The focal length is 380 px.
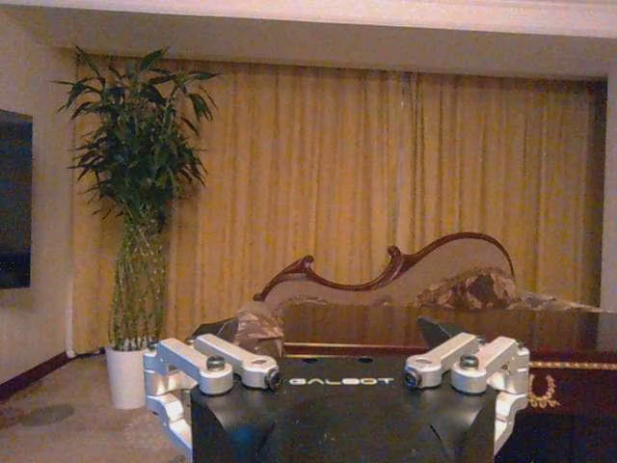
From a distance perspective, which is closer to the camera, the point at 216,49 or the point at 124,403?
the point at 124,403

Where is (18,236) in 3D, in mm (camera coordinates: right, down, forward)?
(-1570, 7, 2019)

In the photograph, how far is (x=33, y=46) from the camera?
2411mm

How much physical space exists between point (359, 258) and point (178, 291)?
1.430m

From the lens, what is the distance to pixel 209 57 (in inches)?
109.73

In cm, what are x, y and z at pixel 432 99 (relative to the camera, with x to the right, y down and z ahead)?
(97.5, -108.5, 301.8)

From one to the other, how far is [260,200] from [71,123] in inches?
60.05

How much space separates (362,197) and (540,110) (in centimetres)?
162.6

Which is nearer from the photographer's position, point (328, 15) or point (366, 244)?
point (328, 15)

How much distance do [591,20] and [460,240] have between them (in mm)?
1486

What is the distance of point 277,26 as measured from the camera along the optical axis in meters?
2.260

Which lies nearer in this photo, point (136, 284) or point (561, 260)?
point (136, 284)

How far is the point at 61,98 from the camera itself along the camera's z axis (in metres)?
2.695

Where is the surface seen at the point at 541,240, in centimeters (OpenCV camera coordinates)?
(187.7, 4.2, 305.9)

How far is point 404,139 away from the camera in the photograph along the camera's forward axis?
2.998m

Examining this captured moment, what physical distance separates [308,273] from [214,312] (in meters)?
0.955

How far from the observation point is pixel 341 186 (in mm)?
2979

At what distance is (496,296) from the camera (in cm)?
218.5

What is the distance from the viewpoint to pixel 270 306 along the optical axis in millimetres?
2315

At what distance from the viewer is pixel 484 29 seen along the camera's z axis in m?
2.200

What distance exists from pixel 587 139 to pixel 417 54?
1664mm
